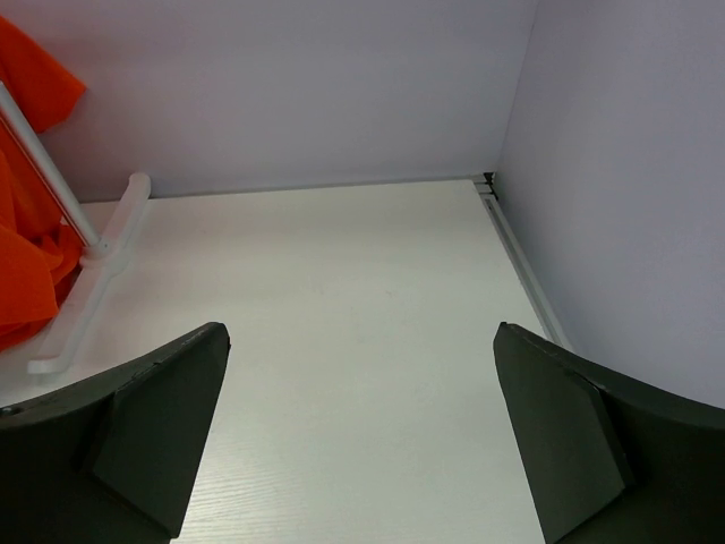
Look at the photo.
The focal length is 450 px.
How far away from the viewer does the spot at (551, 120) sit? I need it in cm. Estimated at 58.4 centimetres.
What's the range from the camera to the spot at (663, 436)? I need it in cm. It's about 6.6 centimetres away.
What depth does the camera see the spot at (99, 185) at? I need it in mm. Roughly 742 millimetres.
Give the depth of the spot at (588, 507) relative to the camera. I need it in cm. Maybe 8.8 centimetres.
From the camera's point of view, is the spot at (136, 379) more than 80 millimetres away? yes
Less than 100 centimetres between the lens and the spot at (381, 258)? yes
